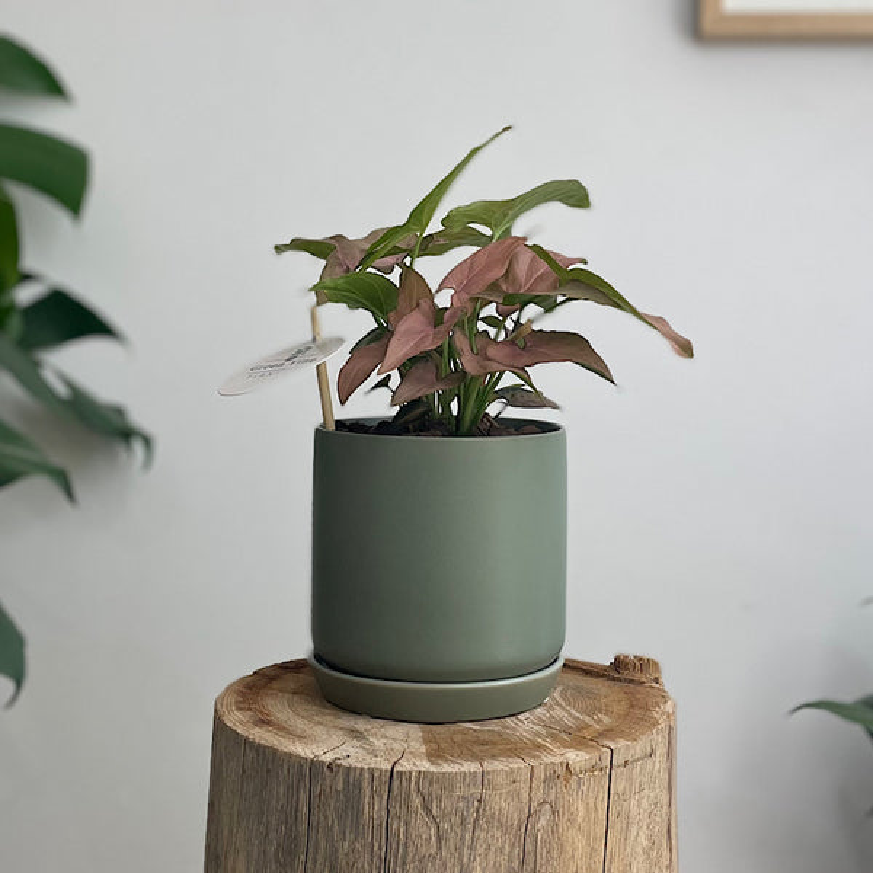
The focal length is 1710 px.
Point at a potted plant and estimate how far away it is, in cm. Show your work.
Pixel: (450, 464)
Edge pixels: (424, 718), (480, 146)
Size in pixels = sqrt((480 - 424)**2 + (718 - 146)**2) = 575 px
True size ~ 31.7 cm
Depth = focal length * true size / size in pixels = 1710 * 31.7 / 575 = 94.3 cm
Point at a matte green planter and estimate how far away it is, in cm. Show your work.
Pixel: (440, 573)
Edge pixels: (428, 719), (448, 440)
Size in pixels = sqrt((448 - 428)**2 + (719 - 440)**2) = 280 px
True size ~ 15.4 cm
Depth = focal length * true size / size in pixels = 1710 * 15.4 / 280 = 94.0 cm
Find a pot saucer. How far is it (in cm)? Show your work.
Pixel: (434, 694)
Edge pixels: (323, 694), (547, 694)
Size in pixels = 547 - 323 = 224 px
True size ~ 12.5 cm
Depth = focal length * true size / size in pixels = 1710 * 12.5 / 224 = 95.4 cm
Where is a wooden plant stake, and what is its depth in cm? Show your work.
Pixel: (323, 376)
Edge pixels: (313, 306), (331, 429)
Size in pixels = sqrt((331 - 313)**2 + (429 - 306)**2) = 124 px
True size ~ 7.2 cm
Depth = focal length * true size / size in pixels = 1710 * 7.2 / 124 = 99.3 cm
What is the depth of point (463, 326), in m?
0.932
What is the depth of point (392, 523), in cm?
93.4
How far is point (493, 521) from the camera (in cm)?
93.9
